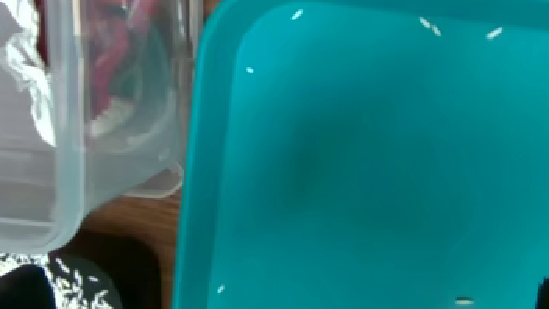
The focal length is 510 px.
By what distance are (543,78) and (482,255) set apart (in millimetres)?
81

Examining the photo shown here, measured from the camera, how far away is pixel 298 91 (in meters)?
0.24

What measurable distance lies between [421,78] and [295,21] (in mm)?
64

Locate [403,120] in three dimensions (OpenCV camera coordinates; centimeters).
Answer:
(5.8, -1.5, 22.4)

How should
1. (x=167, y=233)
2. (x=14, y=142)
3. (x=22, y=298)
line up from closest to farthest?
(x=22, y=298), (x=167, y=233), (x=14, y=142)

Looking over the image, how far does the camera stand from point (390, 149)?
229 mm

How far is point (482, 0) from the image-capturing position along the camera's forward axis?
7.70 inches

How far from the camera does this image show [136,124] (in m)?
0.23

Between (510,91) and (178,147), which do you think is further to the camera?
(178,147)

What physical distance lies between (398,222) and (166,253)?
0.13 meters

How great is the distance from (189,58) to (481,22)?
0.14 metres

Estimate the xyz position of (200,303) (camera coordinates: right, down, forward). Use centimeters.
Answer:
(-3.9, 7.8, 27.6)

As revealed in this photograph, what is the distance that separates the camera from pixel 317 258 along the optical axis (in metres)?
0.25

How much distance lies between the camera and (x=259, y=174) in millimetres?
254

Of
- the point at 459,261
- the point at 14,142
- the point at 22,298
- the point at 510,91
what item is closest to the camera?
the point at 22,298

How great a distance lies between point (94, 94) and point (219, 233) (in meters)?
0.11

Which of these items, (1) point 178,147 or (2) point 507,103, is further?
(1) point 178,147

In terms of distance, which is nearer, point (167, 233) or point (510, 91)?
point (510, 91)

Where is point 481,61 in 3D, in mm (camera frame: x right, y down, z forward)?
(87, -39, 208)

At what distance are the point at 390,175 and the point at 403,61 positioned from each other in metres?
0.05

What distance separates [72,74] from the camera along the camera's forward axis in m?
0.16

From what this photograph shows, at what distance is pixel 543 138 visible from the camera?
0.673 ft

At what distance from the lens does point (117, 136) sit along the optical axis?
0.694ft
